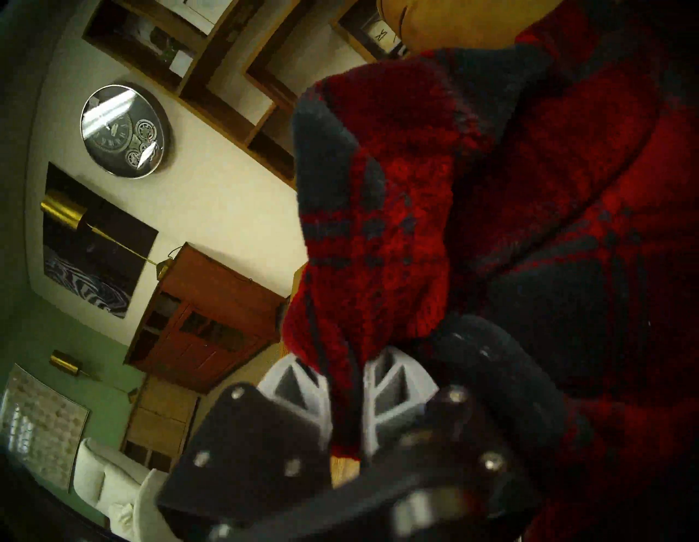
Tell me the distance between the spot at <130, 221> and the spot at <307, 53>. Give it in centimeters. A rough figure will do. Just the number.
167
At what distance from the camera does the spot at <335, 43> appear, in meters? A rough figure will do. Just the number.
1.11
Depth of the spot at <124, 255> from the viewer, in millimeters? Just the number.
1981
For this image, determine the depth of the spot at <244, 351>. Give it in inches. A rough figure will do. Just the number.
85
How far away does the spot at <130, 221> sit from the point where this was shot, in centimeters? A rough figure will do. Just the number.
174
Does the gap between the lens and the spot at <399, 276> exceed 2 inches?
yes
